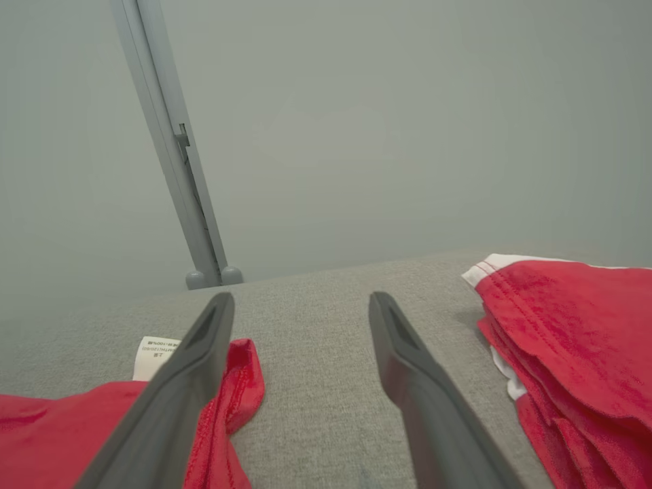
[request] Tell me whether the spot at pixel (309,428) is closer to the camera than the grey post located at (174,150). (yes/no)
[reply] yes
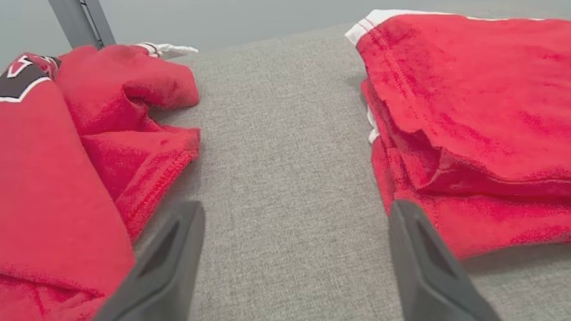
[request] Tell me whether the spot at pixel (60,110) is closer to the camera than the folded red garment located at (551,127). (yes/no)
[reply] no
